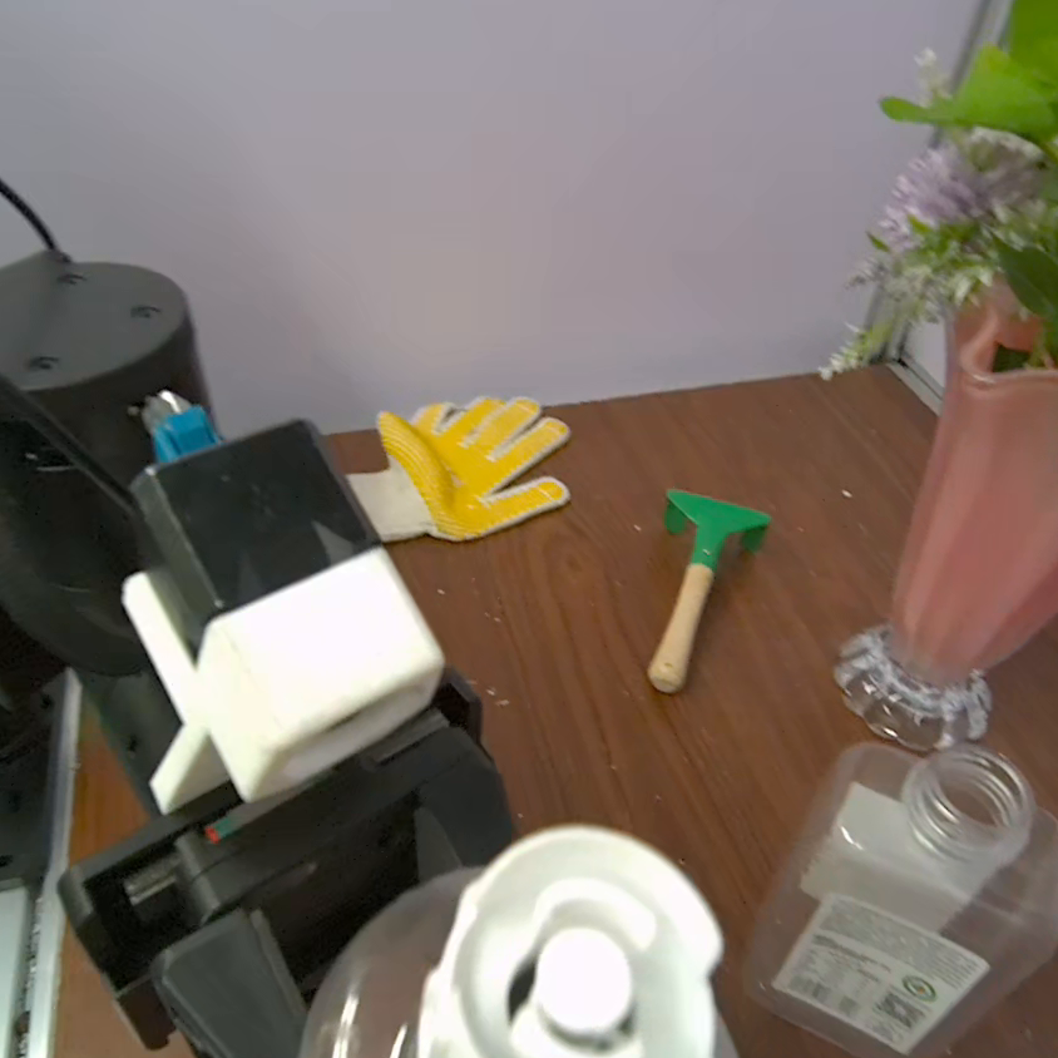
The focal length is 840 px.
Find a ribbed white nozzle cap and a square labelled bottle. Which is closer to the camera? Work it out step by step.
Ribbed white nozzle cap: pixel (570, 1010), depth ≈ 8.0 cm
Square labelled bottle: pixel (909, 920), depth ≈ 31.6 cm
Compare the depths: 8.0 < 31.6
Closer to the camera: ribbed white nozzle cap
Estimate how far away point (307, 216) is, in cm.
63.3
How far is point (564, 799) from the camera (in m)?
0.484
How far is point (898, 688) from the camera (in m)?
0.513
